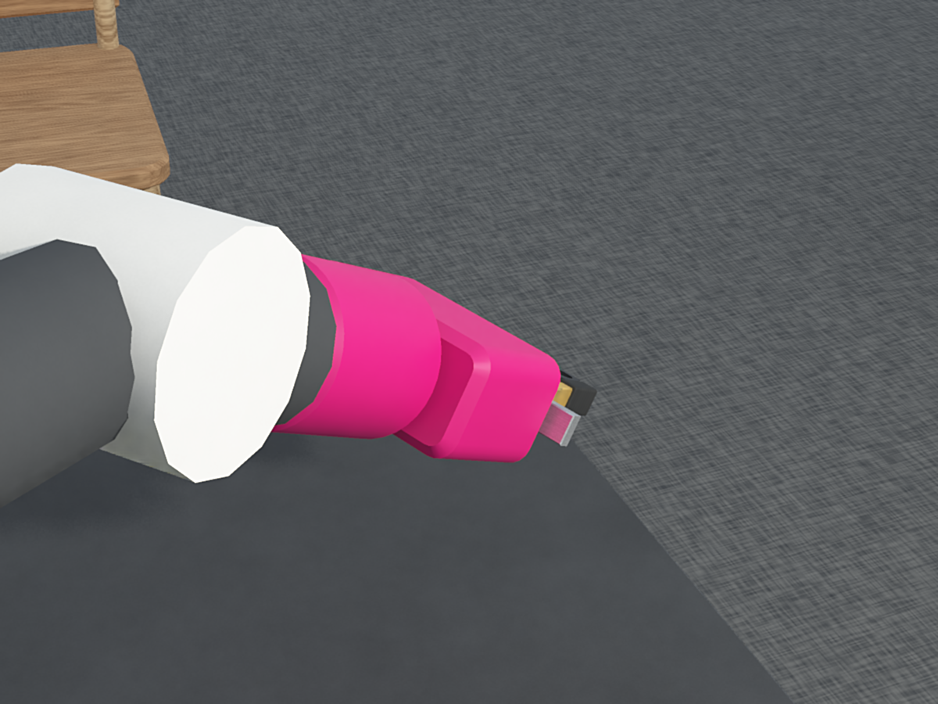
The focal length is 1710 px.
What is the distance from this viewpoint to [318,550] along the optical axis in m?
0.836

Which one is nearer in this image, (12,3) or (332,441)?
(332,441)

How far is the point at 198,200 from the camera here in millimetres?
2942

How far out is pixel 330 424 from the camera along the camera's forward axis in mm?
589

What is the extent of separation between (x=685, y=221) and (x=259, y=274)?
2432mm

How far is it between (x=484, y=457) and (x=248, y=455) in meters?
0.140

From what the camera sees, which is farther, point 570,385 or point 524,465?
point 524,465

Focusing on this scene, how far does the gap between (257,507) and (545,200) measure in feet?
6.985

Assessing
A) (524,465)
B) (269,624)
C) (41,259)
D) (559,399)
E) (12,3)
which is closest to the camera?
(41,259)

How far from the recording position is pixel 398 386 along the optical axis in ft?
1.968

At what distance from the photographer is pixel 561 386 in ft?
2.379

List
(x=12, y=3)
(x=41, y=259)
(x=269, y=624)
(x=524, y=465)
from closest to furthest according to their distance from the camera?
(x=41, y=259) → (x=269, y=624) → (x=524, y=465) → (x=12, y=3)

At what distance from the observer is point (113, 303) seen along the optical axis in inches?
18.57

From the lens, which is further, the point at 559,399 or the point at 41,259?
the point at 559,399

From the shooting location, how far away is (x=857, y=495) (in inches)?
87.71

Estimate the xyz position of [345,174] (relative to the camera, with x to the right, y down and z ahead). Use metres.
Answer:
(-0.220, -0.314, 3.035)

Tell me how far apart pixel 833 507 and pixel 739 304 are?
1.724 feet

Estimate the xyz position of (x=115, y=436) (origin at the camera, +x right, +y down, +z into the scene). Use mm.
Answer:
(-101, 24, 489)

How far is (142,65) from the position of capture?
346.2 centimetres

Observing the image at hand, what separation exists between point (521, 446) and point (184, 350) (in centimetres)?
21.0

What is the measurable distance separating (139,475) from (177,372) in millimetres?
423

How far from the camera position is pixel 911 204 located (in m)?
2.953

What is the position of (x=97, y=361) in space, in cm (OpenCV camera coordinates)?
(-9.9, 0.3, 45.7)
